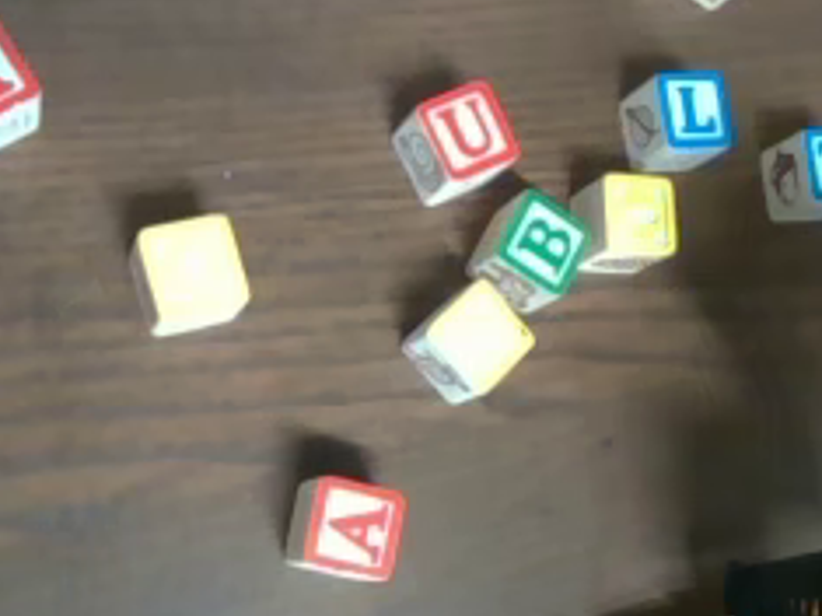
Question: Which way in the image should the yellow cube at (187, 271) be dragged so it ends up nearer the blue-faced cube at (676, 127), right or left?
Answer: right

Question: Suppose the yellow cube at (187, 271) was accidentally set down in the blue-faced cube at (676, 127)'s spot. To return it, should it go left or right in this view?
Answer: left

